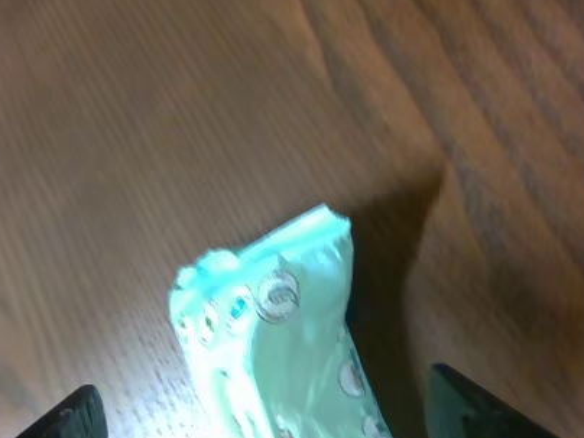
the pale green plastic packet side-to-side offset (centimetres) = right 0.2
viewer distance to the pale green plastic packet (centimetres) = 11.0
